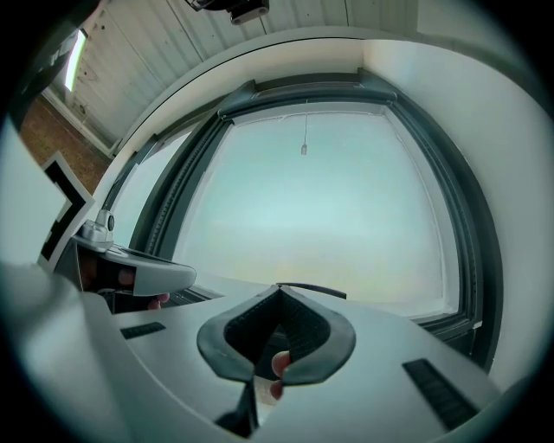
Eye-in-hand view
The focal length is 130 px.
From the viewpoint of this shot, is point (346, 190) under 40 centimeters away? Yes
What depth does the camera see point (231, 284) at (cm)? The depth is 27.2 centimeters.
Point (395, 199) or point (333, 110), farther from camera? Point (333, 110) lies farther out.
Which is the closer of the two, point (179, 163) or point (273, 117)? Point (179, 163) is closer to the camera.
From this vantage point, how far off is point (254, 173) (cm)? It's roughly 40.2 centimeters from the lens.
